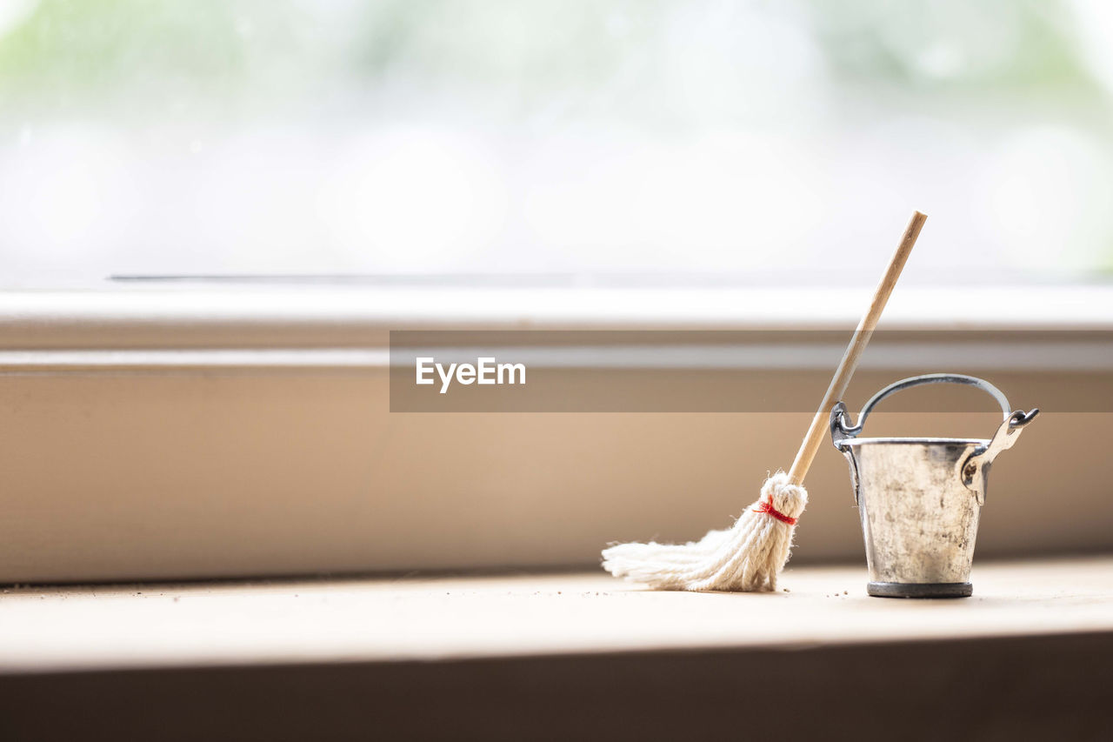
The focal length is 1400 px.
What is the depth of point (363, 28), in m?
0.340
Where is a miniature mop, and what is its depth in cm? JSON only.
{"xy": [777, 499], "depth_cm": 26.0}
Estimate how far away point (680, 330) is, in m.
0.318
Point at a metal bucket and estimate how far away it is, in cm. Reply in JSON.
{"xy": [922, 496], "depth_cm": 24.7}
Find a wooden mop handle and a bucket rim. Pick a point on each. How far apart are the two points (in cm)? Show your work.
Wooden mop handle: at (855, 352), depth ~ 26.4 cm
Bucket rim: at (914, 440), depth ~ 24.7 cm
Offset in the image plane ~ 1.7 cm
Depth offset = 26.4 - 24.7 = 1.7 cm
Distance = sqrt(offset in the image plane**2 + depth offset**2) = sqrt(1.7**2 + 1.7**2) = 2.4 cm
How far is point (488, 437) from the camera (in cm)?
31.4
